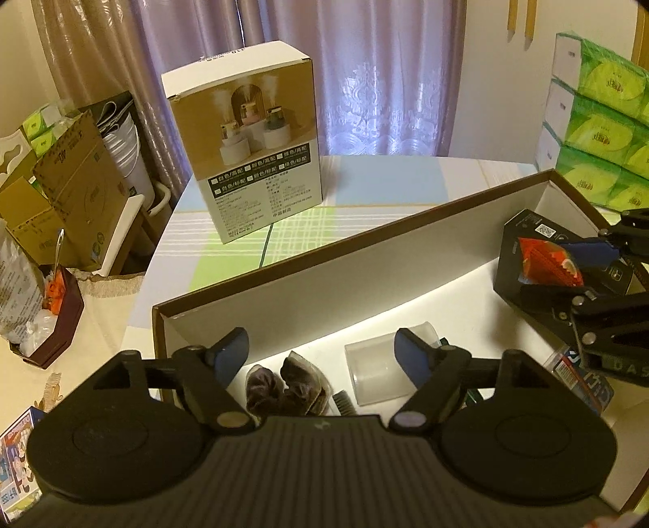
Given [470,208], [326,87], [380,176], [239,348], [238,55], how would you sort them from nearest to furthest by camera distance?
[239,348]
[470,208]
[238,55]
[380,176]
[326,87]

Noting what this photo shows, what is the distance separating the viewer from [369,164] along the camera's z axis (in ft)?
1.361

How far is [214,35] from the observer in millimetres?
859

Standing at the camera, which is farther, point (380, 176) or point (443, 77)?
point (443, 77)

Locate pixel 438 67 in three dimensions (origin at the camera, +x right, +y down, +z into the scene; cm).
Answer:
(45.5, -74.7, 94.5)

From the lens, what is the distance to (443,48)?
87.5cm

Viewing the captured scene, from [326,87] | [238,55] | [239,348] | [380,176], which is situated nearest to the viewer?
[239,348]

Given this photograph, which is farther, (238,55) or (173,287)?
(173,287)

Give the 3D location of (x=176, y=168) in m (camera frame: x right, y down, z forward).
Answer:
(-0.695, -0.433, 1.278)

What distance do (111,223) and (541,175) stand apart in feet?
3.737

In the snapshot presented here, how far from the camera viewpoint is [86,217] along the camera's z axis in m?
0.721

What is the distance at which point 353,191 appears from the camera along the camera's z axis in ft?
1.245

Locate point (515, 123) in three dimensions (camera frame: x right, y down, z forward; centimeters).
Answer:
(59.0, -41.4, 71.8)

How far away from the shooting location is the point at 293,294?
19.1 centimetres

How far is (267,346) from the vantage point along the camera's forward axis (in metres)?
0.232

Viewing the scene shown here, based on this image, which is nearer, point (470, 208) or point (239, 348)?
point (239, 348)

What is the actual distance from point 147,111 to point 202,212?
3.424 ft

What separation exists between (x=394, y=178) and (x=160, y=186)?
128.5 cm

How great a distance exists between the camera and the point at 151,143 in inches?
44.81

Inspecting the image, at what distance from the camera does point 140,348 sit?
26.0cm

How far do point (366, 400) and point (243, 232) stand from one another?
224 mm

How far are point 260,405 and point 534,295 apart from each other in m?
0.192

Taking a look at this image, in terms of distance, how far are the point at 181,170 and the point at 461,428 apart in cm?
150.0
